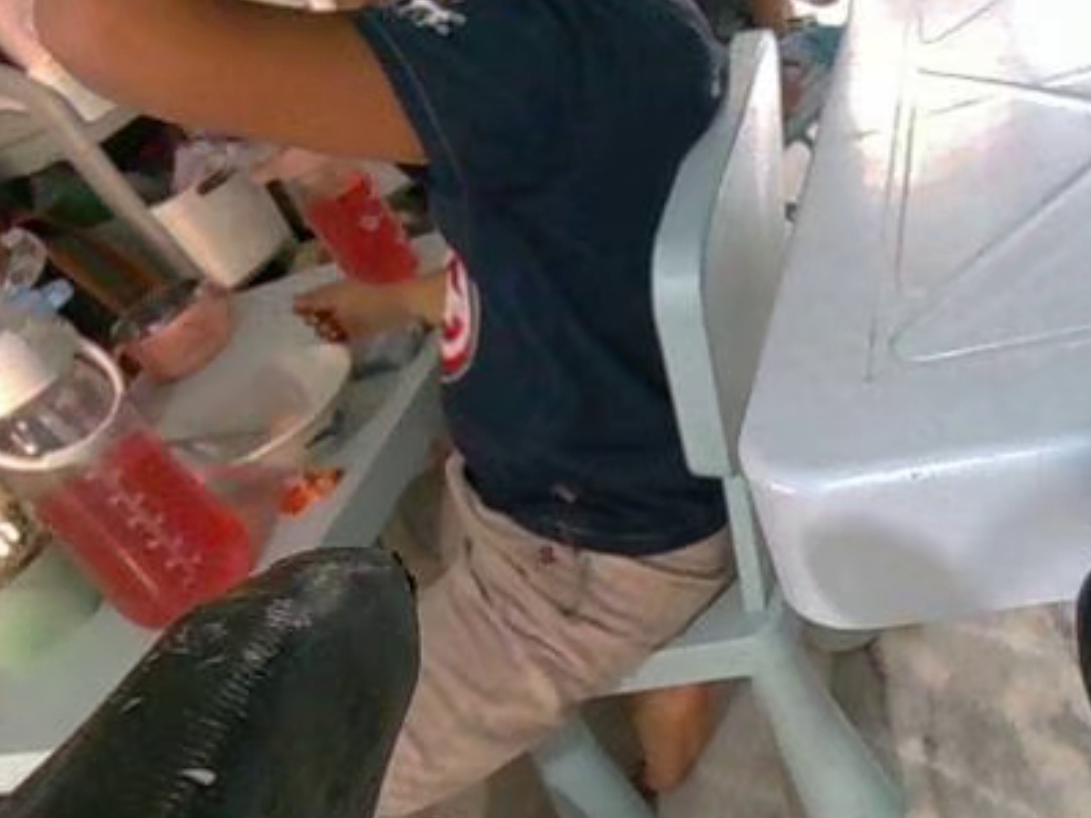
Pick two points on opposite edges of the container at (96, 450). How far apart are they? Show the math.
Actual size ≈ 9.4 cm
Edges: (36, 512), (136, 411)
Size in pixels = √((136 - 36)² + (512 - 411)²) = 142 px
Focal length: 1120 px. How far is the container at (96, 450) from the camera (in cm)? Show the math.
Distance from the camera = focal length · actual size / size in pixels = 1120 · 9.4 / 142 = 74.1 cm
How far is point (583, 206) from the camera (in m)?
0.64
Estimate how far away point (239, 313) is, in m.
1.22
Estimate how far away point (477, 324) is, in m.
0.73
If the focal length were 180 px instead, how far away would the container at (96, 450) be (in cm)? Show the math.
Distance from the camera = focal length · actual size / size in pixels = 180 · 9.4 / 142 = 11.9 cm
